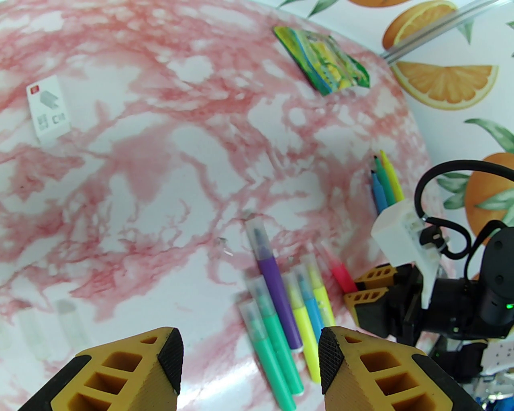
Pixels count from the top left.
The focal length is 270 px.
Q: To make the green snack packet at pixel (x=331, y=70) as far from the camera as the yellow pen at pixel (x=300, y=313), which way would the green snack packet at pixel (x=331, y=70) need to move, toward the camera or away from the camera?
1: toward the camera
2: away from the camera
A: 1
Q: Does the small white box at pixel (x=49, y=112) come after or before the image centre in a left-to-right scan?
1: before
2: after
A: 1
Q: If the gripper needs to reach the green snack packet at pixel (x=331, y=70), does it go right or left from the camera's viewpoint?
1: right
2: left
A: 1
Q: Making a collage where they overlap and the real depth order is kept, which of the green snack packet at pixel (x=331, y=70) or the green pen at pixel (x=258, y=287) goes behind?
1: the green pen
2: the green snack packet
A: 2
Q: Do you disagree or agree: the gripper isn't to the left of the yellow pen at pixel (x=300, y=313) in the wrist camera image.
1: agree
2: disagree
A: 2
